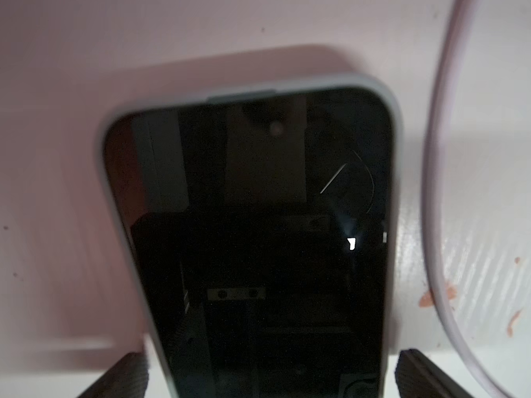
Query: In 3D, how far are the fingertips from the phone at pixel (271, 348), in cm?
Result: 1.1
